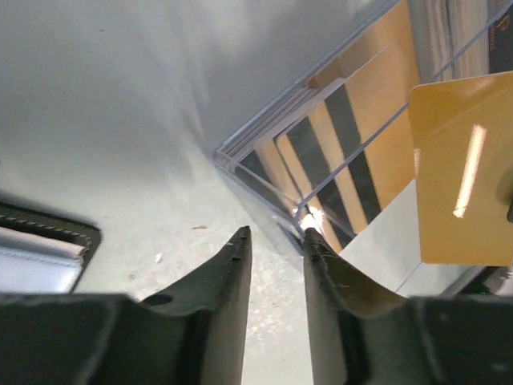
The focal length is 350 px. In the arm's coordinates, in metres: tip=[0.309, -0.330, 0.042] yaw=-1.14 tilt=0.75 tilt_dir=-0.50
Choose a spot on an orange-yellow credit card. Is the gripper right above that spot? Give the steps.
Orange-yellow credit card: at (509, 126)
Going straight down, the gripper lands at: (239, 208)
Gap right in the picture ≈ 0.052 m
Gap up in the picture ≈ 0.052 m
Picture right, in the arm's axes = (cos(yaw), sin(yaw)) = (cos(-1.14), sin(-1.14)) = (0.418, -0.909)
Picture up, in the arm's axes = (-sin(yaw), cos(yaw)) = (0.909, 0.418)
Move = gap right * picture right + gap up * picture up = 0.052 * (0.418, -0.909) + 0.052 * (0.909, 0.418) = (0.069, -0.026) m
Goal = tip + move = (0.309, -0.330) + (0.069, -0.026) = (0.378, -0.356) m
Distance to move = sqrt(0.069^2 + (-0.026)^2) = 0.074 m
Lined up (within 0.02 m)? 0.074 >= 0.02, so no
